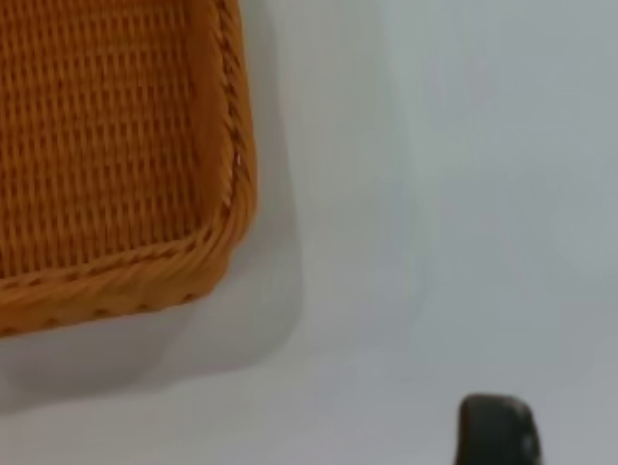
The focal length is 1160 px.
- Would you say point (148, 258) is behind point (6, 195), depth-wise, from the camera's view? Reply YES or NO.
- NO
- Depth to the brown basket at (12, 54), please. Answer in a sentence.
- The camera is 61.3 cm from the brown basket at (12, 54).
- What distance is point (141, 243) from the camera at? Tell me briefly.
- Maybe 54.4 cm.
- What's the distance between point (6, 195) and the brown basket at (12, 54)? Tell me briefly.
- About 8.9 cm apart.
